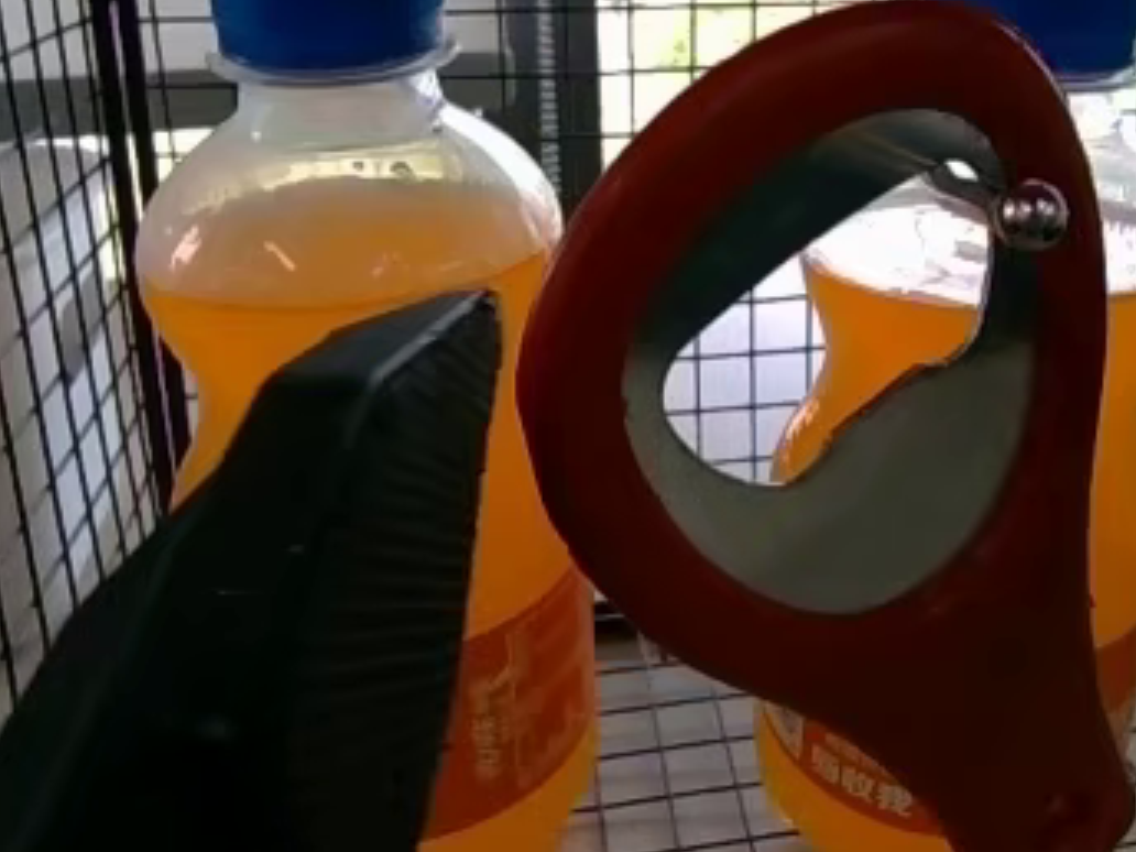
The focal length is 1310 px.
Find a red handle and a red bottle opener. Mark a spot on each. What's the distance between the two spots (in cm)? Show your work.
Red handle: pixel (962, 681), depth ≈ 10.2 cm
Red bottle opener: pixel (896, 592), depth ≈ 10.1 cm
Gap in the image plane ≈ 0.9 cm
Depth gap = 10.2 - 10.1 = 0.1 cm
Straight-line distance = sqrt(gap in the image plane^2 + depth gap^2) = sqrt(0.9^2 + 0.1^2) = 0.9 cm
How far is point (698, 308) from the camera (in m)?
0.10
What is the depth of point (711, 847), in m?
0.25
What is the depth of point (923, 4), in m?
0.09
